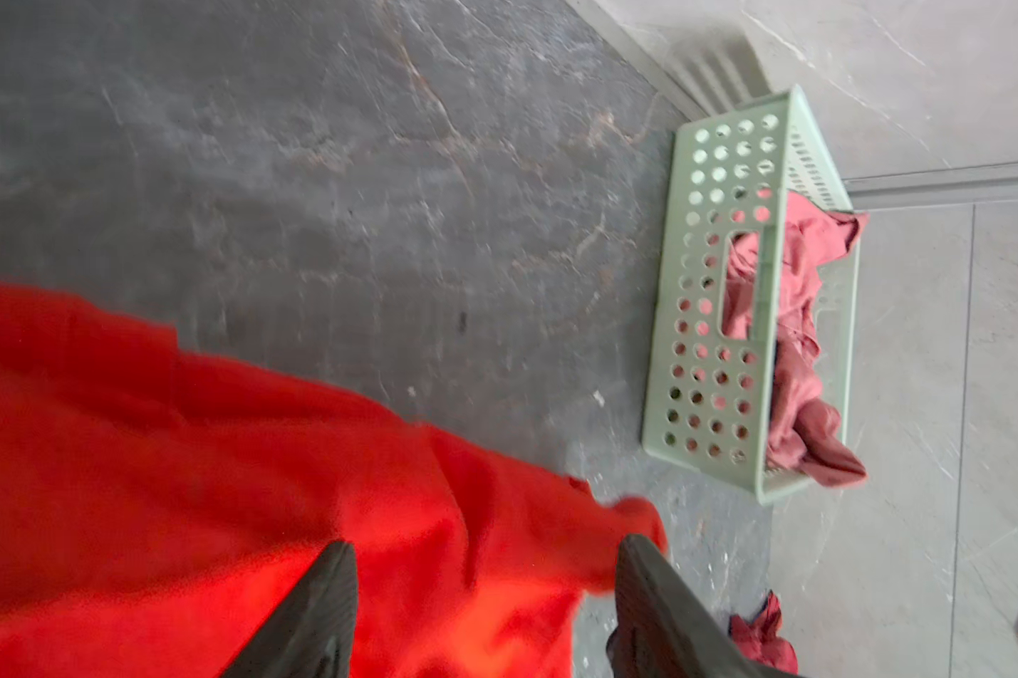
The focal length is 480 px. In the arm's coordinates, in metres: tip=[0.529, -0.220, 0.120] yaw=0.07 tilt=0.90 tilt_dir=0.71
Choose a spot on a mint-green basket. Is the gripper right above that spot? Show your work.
Mint-green basket: pixel (752, 154)
Where the gripper would land: (276, 465)
Gap right in the image ≈ 0.286 m
Gap up in the image ≈ 0.147 m
Image right, in the arm's axes = (cos(yaw), sin(yaw)) = (cos(0.07), sin(0.07)) = (0.998, 0.070)
Image up, in the arm's axes = (-sin(yaw), cos(yaw)) = (-0.070, 0.998)
Move = gap right * image right + gap up * image up = 0.286 * (0.998, 0.070) + 0.147 * (-0.070, 0.998) = (0.275, 0.167) m
Target = tip + move = (0.529, -0.220) + (0.275, 0.167) = (0.804, -0.053) m
Length of the move = sqrt(0.275^2 + 0.167^2) = 0.322 m
Lined up (within 0.02 m)? 0.322 >= 0.02, so no
